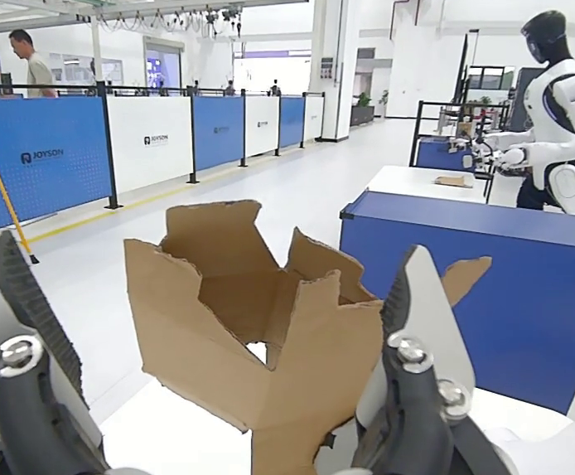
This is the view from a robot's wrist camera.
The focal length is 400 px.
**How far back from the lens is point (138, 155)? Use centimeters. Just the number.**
399.2

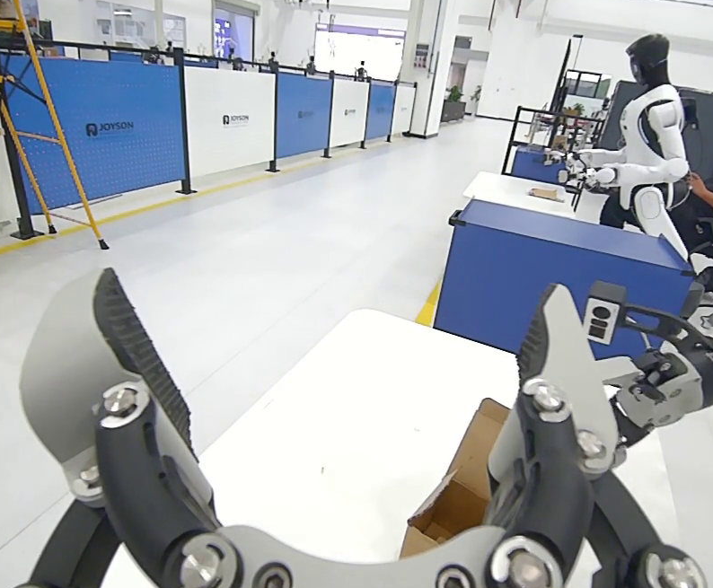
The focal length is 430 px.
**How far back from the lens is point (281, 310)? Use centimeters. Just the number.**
223.5

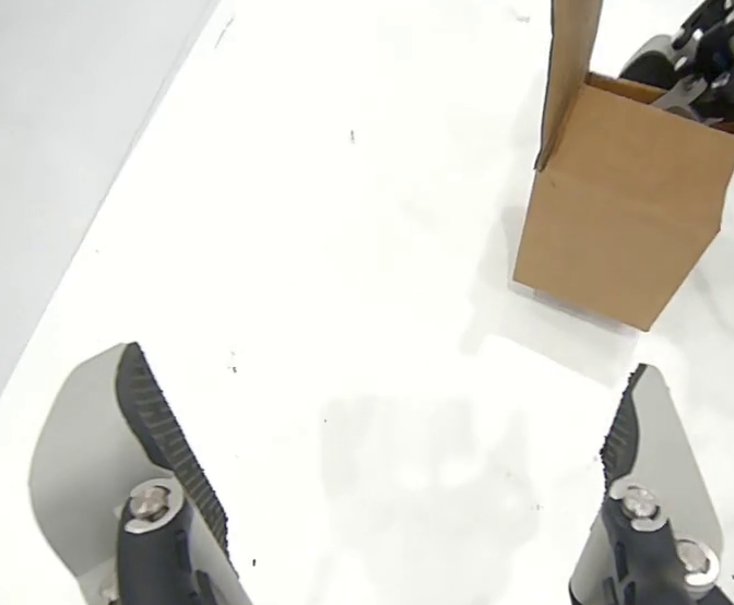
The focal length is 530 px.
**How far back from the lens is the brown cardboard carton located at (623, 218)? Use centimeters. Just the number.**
22.0

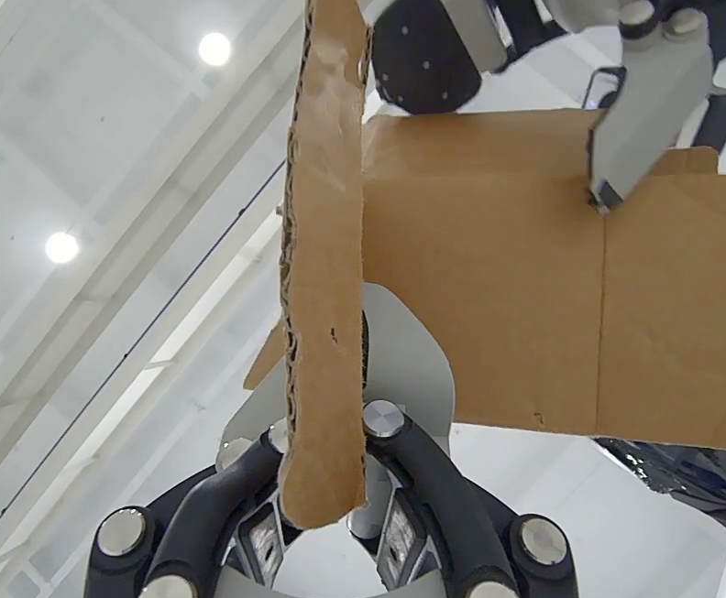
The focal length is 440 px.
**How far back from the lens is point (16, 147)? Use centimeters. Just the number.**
372.0

